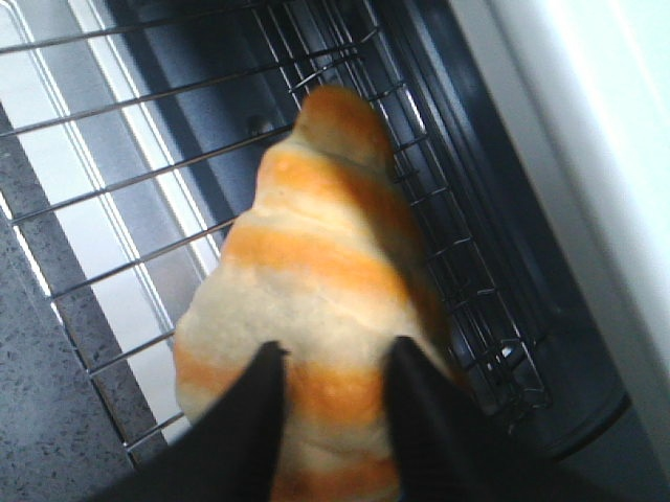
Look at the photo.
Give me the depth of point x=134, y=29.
Approx. 207mm.
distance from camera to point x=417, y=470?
Approx. 87mm.
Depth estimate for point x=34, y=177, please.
Approx. 219mm.
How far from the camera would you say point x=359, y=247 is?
Approx. 123mm.
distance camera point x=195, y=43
Approx. 234mm.
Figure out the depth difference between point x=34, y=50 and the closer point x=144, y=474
Approx. 127mm.
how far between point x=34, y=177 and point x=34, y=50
Approx. 53mm.
